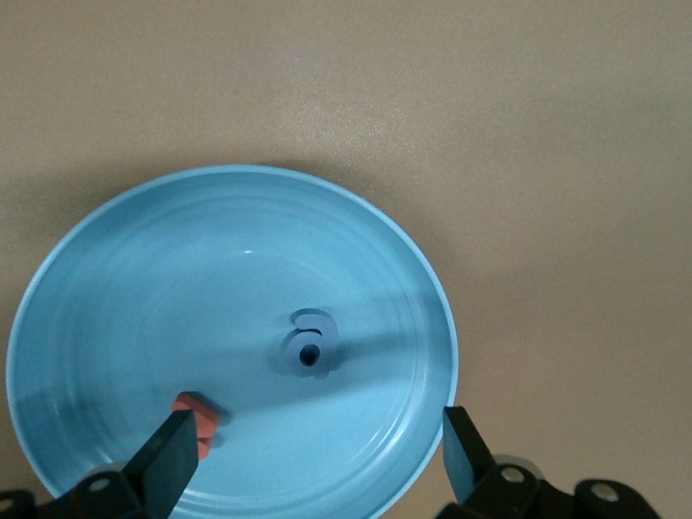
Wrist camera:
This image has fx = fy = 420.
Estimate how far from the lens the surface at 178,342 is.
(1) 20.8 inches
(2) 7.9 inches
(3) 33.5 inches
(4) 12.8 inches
2
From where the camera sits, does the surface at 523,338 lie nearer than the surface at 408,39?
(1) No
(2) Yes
1
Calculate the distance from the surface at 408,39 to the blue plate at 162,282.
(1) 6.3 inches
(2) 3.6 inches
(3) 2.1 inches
1
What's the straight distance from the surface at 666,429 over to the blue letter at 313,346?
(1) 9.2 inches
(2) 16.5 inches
1
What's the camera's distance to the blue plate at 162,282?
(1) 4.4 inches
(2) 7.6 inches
2
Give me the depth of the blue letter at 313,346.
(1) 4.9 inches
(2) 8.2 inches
2
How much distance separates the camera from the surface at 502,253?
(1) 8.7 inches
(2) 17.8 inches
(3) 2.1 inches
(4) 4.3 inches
1
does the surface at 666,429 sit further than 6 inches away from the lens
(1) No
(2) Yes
2
